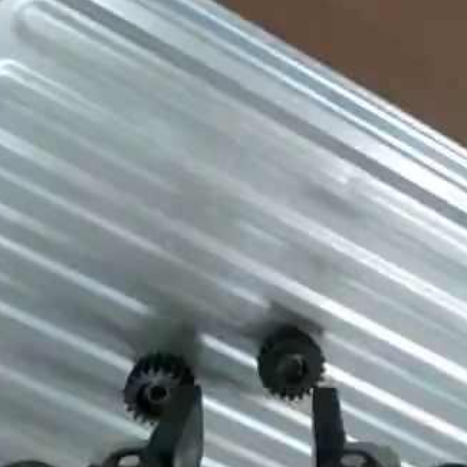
- Would lining up on the small dark toothed gear at (x=160, y=371) mean heading right? Reply YES or NO.
= NO
- Ignoring left-right and up-down, how far ahead of the fingers along the gripper's axis is the tray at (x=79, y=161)? (Unit: centimeters) Just the number.
= 2.1
- To get my fingers lined up with the tray, which way and how far do I move sideways? (Unit: centimeters) Just the number. Use signs: + is right.
= -5.5
